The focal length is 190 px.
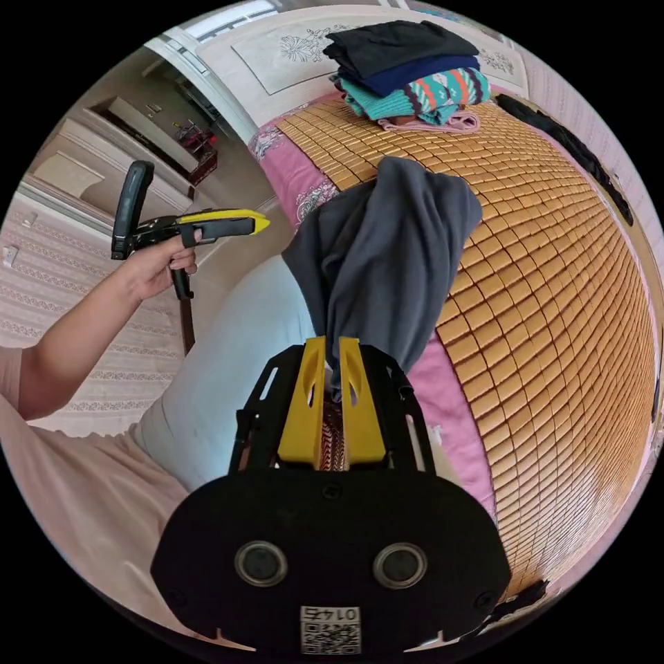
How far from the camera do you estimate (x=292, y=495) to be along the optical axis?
0.042 meters

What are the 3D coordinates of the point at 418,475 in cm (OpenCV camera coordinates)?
(2.5, 4.0, 4.5)

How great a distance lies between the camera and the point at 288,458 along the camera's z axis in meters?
0.058

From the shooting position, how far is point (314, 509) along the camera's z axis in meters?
0.039

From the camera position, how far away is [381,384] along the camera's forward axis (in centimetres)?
8.4

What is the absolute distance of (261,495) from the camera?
41mm

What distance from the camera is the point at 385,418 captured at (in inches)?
2.74

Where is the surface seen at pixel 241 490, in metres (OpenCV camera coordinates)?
(-0.026, 0.043, 0.042)

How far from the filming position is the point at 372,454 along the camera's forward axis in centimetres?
5.8

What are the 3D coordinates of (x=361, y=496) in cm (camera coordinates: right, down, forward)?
(0.8, 4.2, 4.2)

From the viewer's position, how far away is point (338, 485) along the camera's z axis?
4.5 cm

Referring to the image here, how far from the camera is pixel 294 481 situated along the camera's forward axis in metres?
0.046
